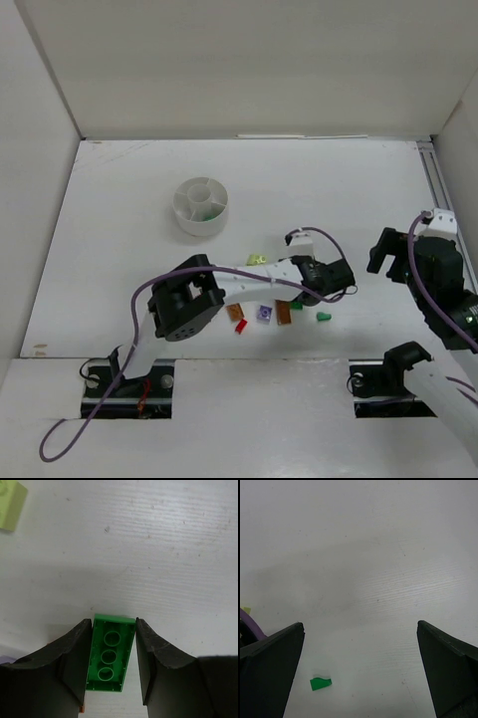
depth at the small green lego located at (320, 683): 335 millimetres
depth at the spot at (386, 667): 333 millimetres
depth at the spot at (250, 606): 402 millimetres
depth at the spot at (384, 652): 338 millimetres
